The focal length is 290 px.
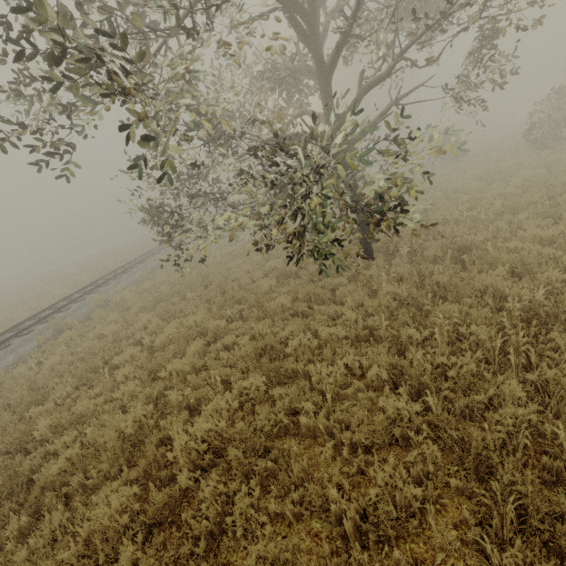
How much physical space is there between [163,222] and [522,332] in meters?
9.54

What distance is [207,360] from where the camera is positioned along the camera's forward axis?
6441 millimetres

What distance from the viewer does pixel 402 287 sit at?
6.66 m

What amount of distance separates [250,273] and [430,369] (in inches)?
336

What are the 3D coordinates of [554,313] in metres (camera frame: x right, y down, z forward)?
(4.38, 0.50, 4.64)

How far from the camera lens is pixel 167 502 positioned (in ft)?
12.7

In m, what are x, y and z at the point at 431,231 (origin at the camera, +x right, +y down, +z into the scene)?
(5.11, -1.77, 9.93)

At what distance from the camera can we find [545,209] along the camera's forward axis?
8401 mm

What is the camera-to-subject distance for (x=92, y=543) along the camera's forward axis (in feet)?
11.8

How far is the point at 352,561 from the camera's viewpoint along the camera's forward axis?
281 cm

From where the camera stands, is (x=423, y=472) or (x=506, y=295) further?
(x=506, y=295)

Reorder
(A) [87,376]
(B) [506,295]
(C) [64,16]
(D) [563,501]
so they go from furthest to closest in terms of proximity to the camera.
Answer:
(A) [87,376], (B) [506,295], (C) [64,16], (D) [563,501]

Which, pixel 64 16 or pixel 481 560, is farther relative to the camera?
pixel 64 16

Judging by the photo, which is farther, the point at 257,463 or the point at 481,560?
the point at 257,463

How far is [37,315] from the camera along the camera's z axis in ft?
48.7

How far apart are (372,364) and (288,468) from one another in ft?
7.12

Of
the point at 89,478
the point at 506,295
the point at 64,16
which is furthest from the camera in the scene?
the point at 506,295

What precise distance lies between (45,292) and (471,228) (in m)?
29.3

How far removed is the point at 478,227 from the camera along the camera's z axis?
8810mm

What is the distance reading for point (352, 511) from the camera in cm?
300

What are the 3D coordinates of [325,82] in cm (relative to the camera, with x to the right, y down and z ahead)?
(123, -575, 837)
